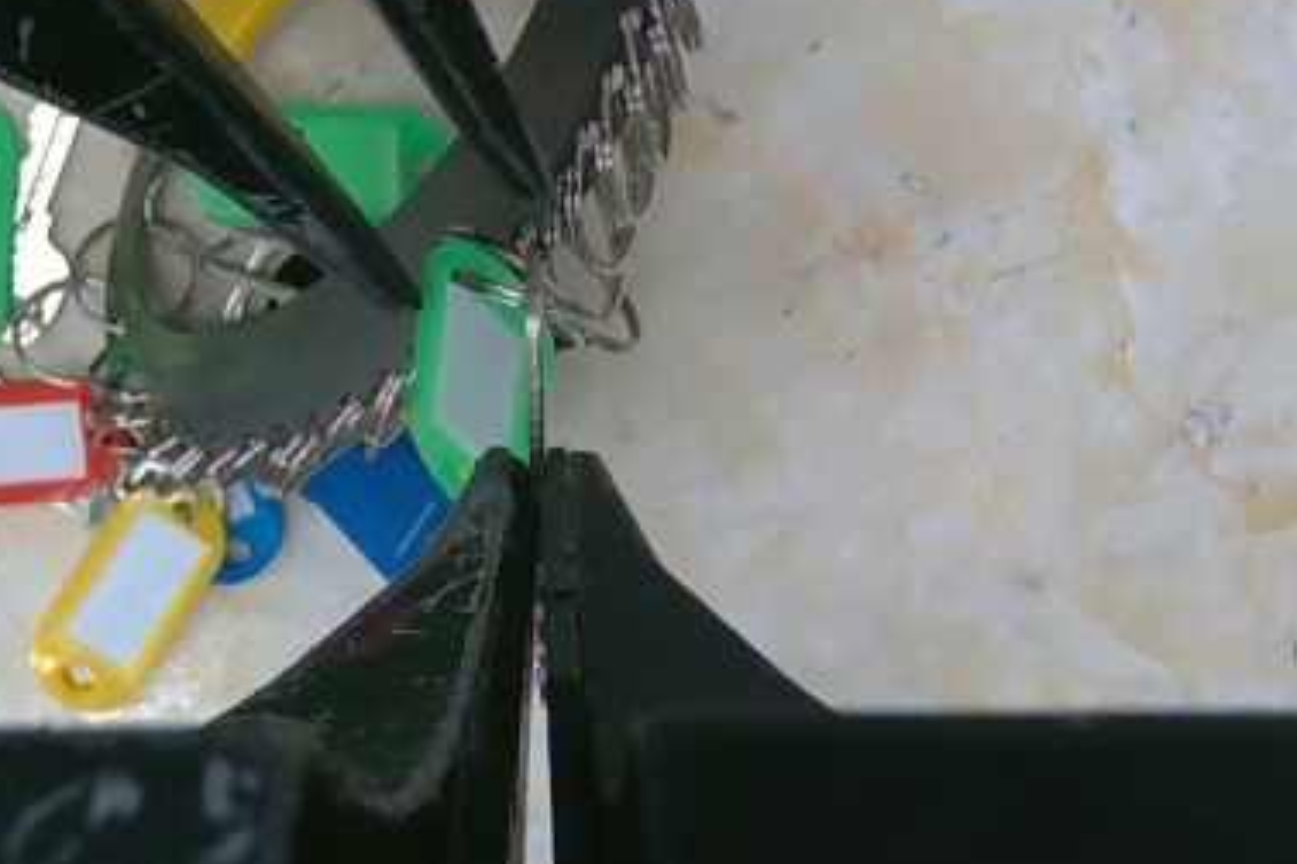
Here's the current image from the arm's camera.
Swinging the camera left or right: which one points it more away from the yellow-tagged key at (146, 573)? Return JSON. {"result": "right"}
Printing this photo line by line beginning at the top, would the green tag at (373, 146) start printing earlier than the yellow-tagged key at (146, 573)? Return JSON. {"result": "yes"}
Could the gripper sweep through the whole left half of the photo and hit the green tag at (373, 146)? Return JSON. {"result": "yes"}
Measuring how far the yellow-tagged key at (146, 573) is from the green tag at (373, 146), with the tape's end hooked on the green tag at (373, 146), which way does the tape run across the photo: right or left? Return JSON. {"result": "left"}
